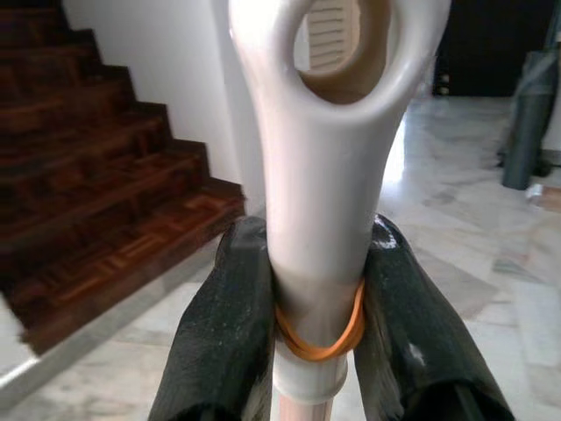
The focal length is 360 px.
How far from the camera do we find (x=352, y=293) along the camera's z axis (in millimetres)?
73

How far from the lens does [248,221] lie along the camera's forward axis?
8.9 centimetres

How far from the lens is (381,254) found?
77mm

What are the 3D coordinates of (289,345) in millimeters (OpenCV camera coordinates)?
(1, 28, 75)

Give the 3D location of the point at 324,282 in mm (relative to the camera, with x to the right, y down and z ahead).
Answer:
(8, 14, 69)

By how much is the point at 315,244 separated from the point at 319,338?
0.025 m

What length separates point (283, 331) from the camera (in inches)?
2.89

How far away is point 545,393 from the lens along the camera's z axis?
33.81 inches

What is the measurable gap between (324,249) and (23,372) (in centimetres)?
116.9

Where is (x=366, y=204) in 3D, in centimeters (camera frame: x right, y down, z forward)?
(1.5, -0.1, 6.6)

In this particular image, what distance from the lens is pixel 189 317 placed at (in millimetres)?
66

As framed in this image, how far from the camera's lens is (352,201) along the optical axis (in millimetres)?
63

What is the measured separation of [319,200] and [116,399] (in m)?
1.083

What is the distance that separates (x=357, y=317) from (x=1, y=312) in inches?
42.31

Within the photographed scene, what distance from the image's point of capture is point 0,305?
2.820 ft

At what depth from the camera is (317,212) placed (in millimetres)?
61

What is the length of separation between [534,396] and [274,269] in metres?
1.078
